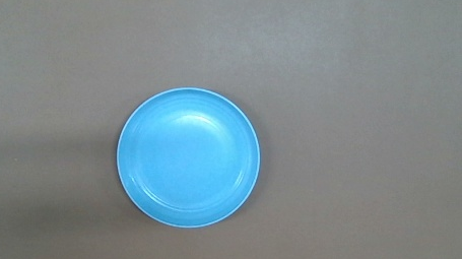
Operator: Wider than 40 cm? I mean the blue plate.
Robot: No.
Operator: Distance of the blue plate from the lens?
Robot: 56 cm.
